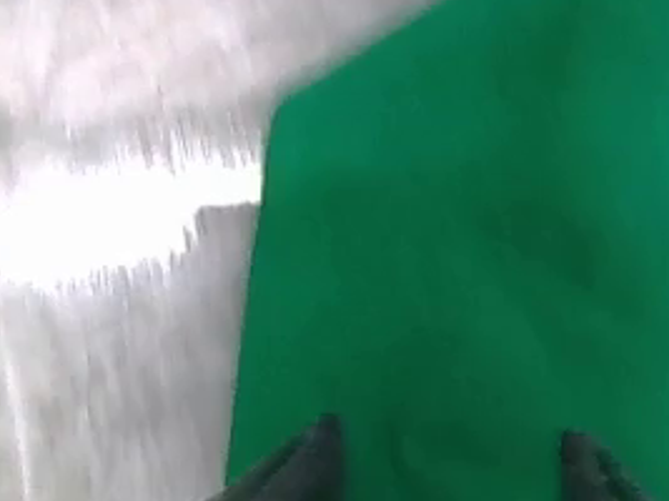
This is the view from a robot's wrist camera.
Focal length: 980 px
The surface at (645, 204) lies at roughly 16 cm from the camera.
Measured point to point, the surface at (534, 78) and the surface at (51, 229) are 8 cm apart.
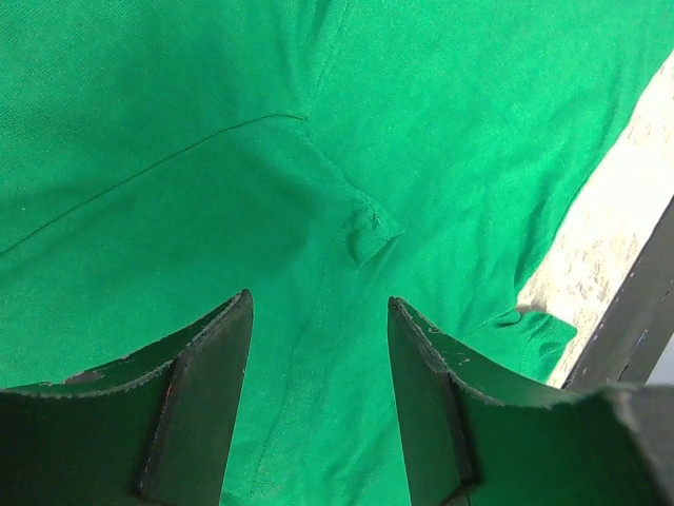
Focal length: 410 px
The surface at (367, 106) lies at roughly 20 cm from the camera.
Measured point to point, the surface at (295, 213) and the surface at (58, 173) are 10 cm apart.
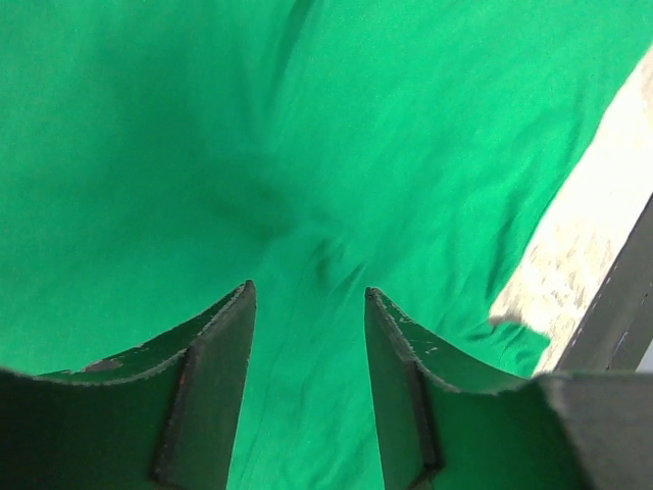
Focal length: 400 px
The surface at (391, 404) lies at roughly 9 cm from the camera.
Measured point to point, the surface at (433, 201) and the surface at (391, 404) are 18 cm apart.
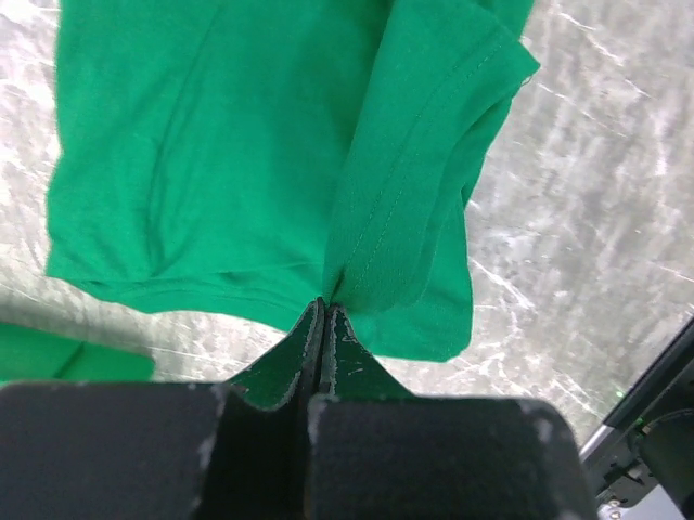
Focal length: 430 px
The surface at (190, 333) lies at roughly 31 cm from the camera.
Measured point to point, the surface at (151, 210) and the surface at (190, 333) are 10 cm apart.
